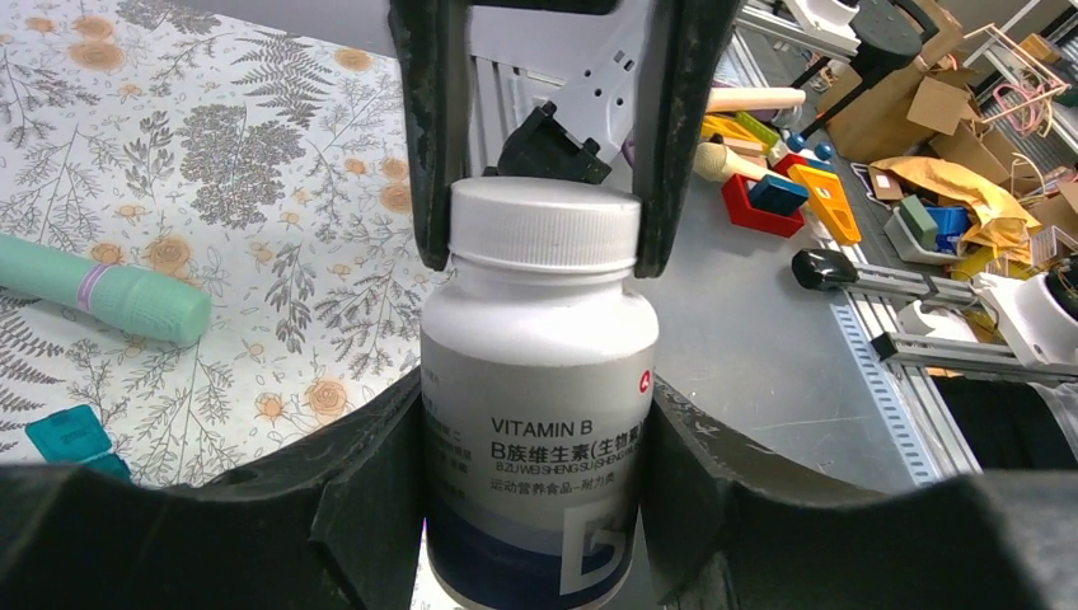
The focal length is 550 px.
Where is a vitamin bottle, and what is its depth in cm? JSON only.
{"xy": [539, 418], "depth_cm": 9.7}
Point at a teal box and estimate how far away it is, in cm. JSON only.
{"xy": [70, 435], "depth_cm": 30.1}
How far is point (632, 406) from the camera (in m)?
0.104
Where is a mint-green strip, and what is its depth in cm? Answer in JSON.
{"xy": [103, 290], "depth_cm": 35.6}
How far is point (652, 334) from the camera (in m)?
0.105
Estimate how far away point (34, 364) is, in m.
0.353
